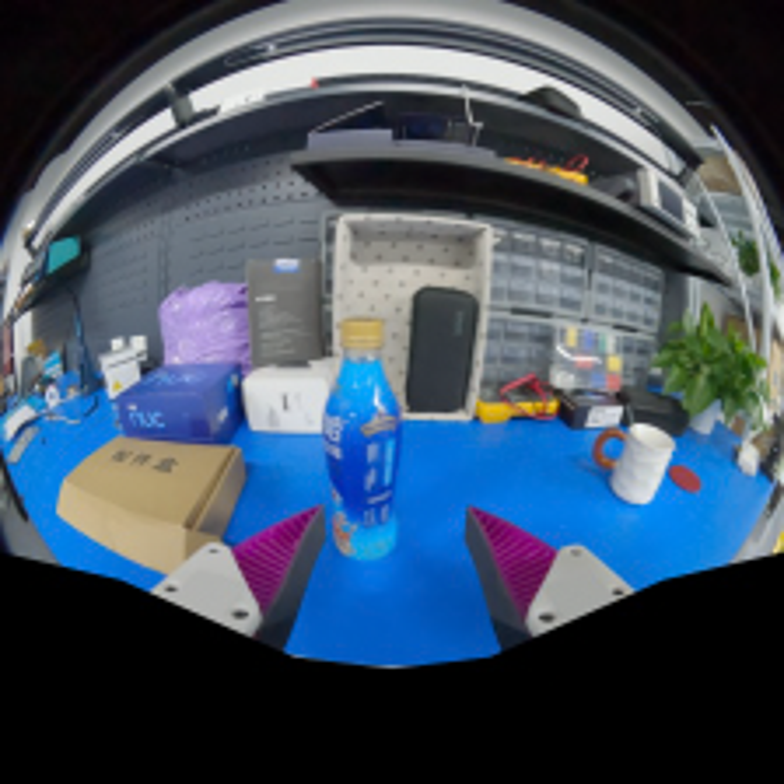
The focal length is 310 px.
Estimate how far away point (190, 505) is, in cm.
21.6
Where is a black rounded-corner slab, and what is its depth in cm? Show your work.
Location: (442, 351)
Opposite edges: (438, 412), (446, 287)
Size in pixels = sqrt((446 - 438)**2 + (412 - 287)**2) = 125 px
Real size ~ 21.8 cm
Distance = focal length * real size / size in pixels = 310 * 21.8 / 125 = 54.1 cm
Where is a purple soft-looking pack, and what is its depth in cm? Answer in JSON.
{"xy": [208, 327], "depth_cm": 51.1}
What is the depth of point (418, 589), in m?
0.23
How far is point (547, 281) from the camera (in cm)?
54.1
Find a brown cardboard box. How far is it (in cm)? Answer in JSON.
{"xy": [148, 498], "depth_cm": 20.6}
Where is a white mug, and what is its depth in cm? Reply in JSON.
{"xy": [642, 460], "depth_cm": 28.3}
